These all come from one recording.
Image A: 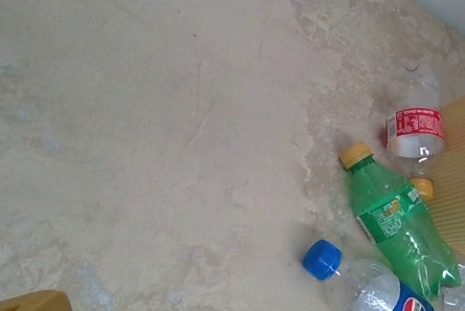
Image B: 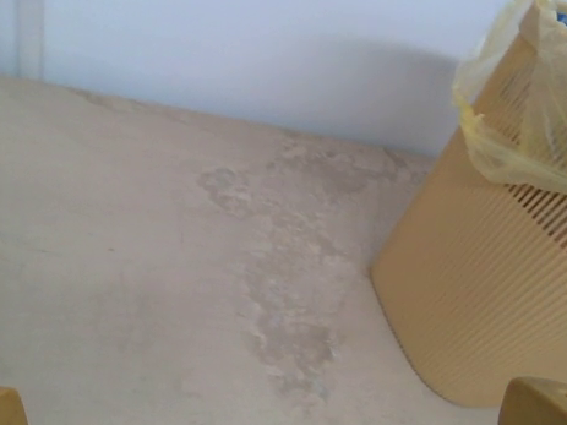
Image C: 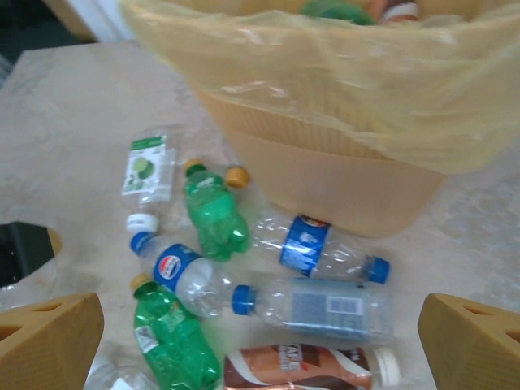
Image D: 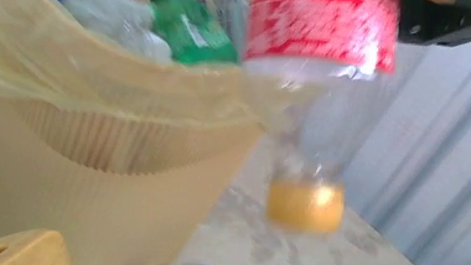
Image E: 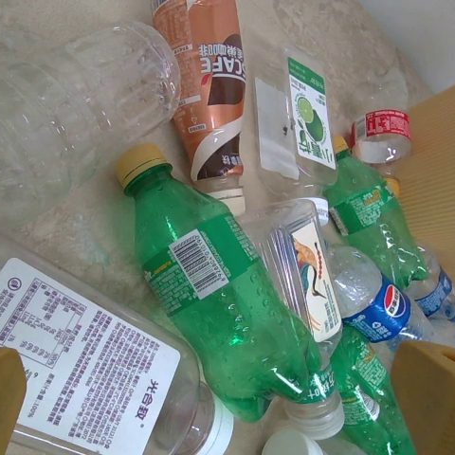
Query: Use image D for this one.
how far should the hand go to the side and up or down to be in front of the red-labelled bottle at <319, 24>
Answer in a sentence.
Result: Aiming the tool tip at the red-labelled bottle at <319, 24> without moving forward requires 0.5 centimetres right and 1.0 centimetres up.
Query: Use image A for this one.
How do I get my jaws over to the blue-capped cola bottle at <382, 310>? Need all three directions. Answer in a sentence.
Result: The displacement from the fingertips to the blue-capped cola bottle at <382, 310> in the end-effector frame is 9.0 centimetres right, 18.4 centimetres down and 17.1 centimetres forward.
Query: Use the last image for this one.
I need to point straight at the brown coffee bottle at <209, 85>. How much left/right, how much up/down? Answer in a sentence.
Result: The end effector points straight at the brown coffee bottle at <209, 85> after shifting 0.3 centimetres right and 4.9 centimetres up.
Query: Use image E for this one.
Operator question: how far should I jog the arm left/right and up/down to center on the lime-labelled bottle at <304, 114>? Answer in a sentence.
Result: In the plane normal to the approach direction, the tool must move to align with the lime-labelled bottle at <304, 114> by 8.5 centimetres right and 1.9 centimetres up.
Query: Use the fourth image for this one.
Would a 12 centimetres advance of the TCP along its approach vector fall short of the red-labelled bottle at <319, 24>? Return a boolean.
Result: false
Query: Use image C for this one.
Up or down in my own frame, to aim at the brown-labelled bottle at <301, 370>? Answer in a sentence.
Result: In the camera picture, the vertical way to aim at the brown-labelled bottle at <301, 370> is down.
